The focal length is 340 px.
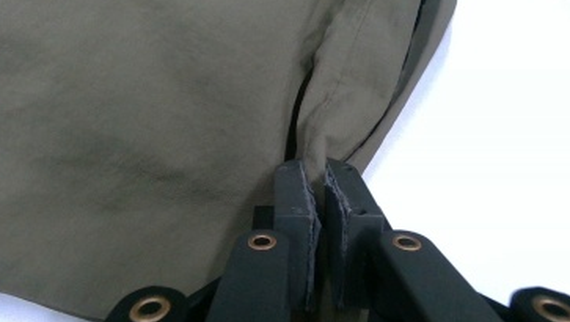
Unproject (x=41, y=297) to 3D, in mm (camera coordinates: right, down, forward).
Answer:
(-62, 35, 86)

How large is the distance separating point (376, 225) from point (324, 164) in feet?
0.101

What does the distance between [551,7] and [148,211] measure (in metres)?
0.215

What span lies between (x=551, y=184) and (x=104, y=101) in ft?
0.550

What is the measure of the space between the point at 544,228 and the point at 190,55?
0.145 meters

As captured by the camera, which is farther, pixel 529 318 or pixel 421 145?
pixel 421 145

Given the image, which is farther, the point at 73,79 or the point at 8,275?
the point at 73,79

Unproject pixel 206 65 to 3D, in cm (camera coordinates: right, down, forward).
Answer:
(-2.9, -3.5, 12.6)

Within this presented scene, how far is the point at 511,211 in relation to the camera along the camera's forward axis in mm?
126

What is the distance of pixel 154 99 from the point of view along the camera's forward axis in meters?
0.117

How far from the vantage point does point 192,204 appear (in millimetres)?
100

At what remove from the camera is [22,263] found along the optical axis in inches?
3.50

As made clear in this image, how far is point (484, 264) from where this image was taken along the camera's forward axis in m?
0.116

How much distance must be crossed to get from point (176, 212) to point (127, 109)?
0.041 m

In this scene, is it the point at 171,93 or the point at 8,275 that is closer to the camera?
the point at 8,275

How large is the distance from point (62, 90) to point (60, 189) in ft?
0.117

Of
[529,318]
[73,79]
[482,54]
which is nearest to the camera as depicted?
[529,318]

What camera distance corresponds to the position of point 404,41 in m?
0.135

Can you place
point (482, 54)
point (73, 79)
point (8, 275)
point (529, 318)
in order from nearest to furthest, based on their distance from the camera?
point (529, 318) → point (8, 275) → point (73, 79) → point (482, 54)

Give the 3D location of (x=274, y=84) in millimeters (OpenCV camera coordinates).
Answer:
(-4, -28, 123)

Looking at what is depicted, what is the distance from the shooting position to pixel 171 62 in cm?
12.6

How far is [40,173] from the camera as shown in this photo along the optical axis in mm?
100

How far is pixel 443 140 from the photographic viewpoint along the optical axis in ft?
0.446
